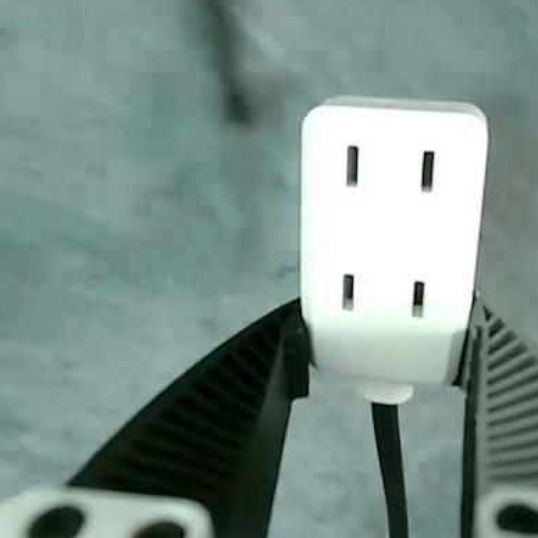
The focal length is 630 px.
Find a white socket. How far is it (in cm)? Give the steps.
Location: (394, 230)
Endpoints: (382, 384), (397, 101)
Span in the image = √((397 − 382)² + (384 − 101)²) = 283 px
Real span ≈ 5.6 cm
Distance from the camera = focal length × real span ÷ span in the image = 630 × 5.6 ÷ 283 = 12.5 cm
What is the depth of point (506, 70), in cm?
14.5
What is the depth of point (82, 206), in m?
0.152
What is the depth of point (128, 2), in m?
0.125
